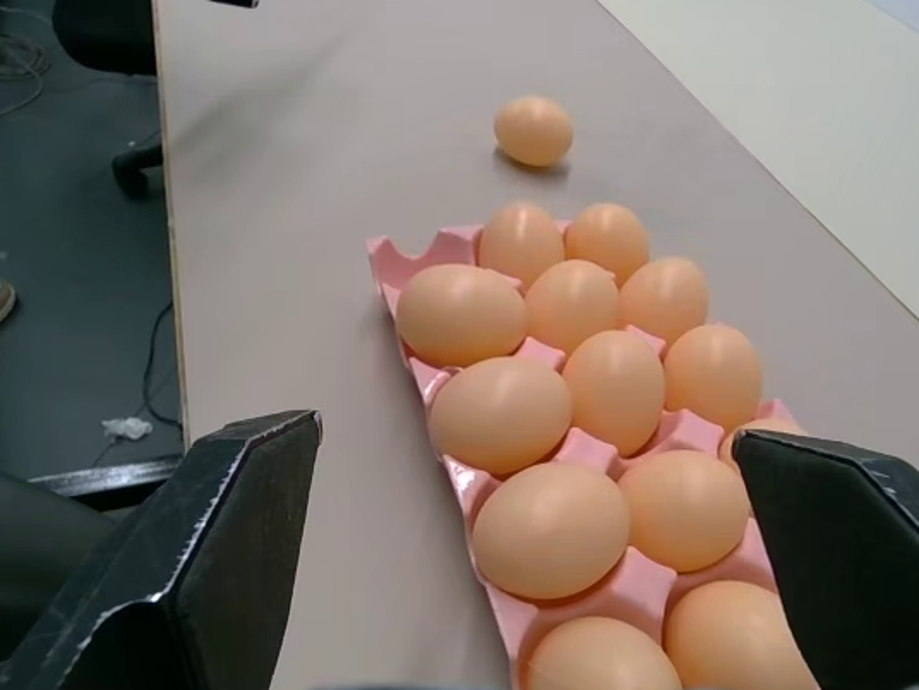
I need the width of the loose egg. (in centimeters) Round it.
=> 5 centimetres
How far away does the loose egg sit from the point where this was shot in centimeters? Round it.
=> 39 centimetres
